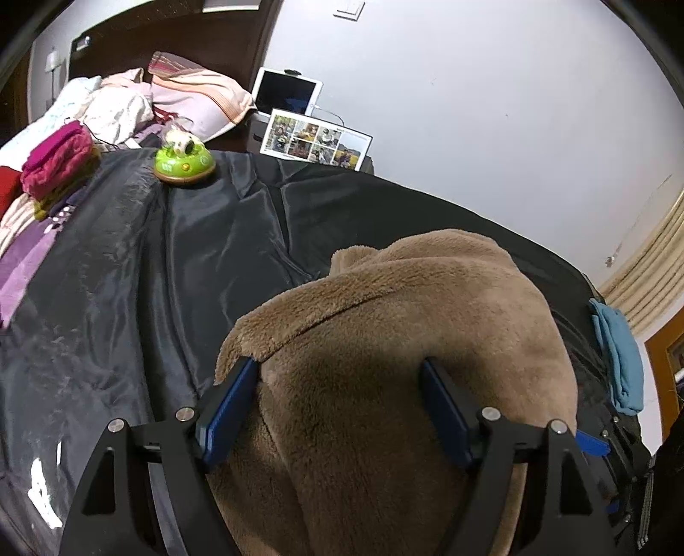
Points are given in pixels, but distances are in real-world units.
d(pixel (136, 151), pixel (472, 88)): 95.7cm
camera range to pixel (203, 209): 21.3cm
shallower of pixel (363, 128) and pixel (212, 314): pixel (212, 314)
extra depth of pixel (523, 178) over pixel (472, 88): 17.9cm
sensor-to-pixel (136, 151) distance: 23.8cm
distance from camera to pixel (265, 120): 66.1cm
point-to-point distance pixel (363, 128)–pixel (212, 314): 91.1cm
